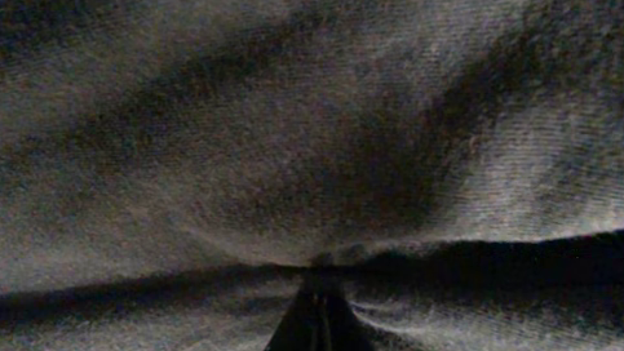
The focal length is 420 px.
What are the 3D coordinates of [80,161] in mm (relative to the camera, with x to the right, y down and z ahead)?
(-49, -3, 90)

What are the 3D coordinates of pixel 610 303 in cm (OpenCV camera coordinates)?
(5.7, 2.4, 7.9)

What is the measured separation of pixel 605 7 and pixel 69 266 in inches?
4.82

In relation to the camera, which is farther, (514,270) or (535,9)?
(514,270)

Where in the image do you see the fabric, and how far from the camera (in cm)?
[297, 83], 7.1 cm

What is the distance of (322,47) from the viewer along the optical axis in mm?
67

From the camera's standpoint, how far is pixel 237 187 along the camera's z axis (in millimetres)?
83

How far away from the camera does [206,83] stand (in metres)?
0.074

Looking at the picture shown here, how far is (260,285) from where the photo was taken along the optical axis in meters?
0.097

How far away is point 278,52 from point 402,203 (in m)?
0.035

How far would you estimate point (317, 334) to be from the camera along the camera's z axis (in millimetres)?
75

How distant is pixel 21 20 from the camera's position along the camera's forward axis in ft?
0.237

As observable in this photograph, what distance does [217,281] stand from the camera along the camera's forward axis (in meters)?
0.100

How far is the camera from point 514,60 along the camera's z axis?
6.1 centimetres

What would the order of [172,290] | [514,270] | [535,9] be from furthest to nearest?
[172,290], [514,270], [535,9]

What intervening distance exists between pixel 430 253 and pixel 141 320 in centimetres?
7.5

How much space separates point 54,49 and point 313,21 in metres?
0.047

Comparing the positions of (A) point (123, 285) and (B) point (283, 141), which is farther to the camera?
(A) point (123, 285)
